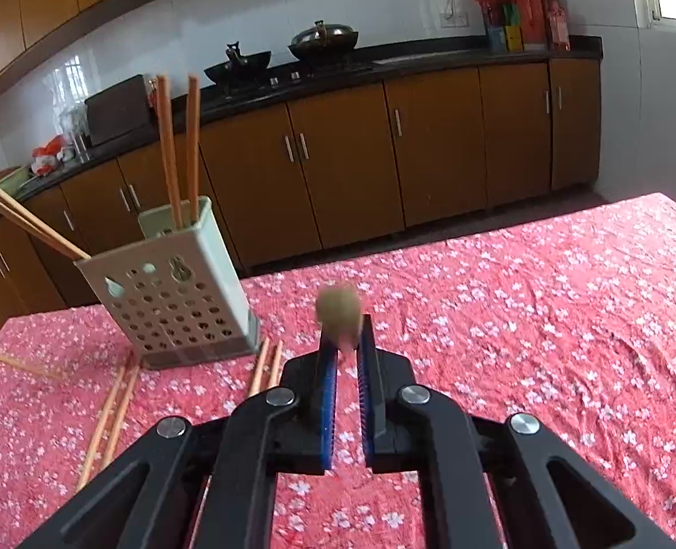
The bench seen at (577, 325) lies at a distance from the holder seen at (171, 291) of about thirty-six centimetres.
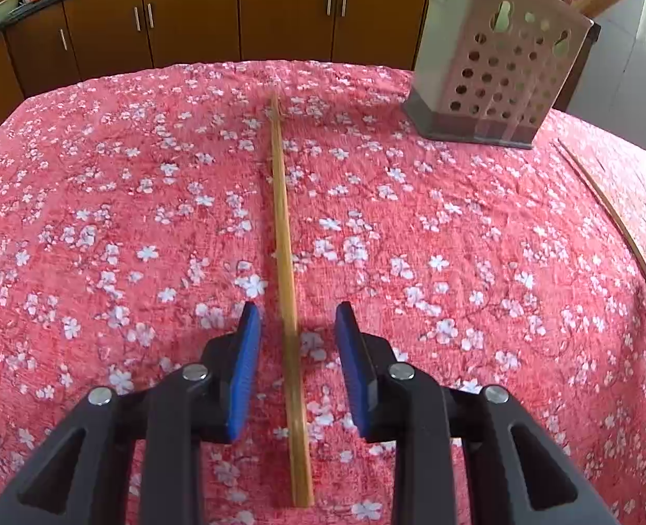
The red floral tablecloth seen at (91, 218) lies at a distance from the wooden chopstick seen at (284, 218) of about eleven centimetres.
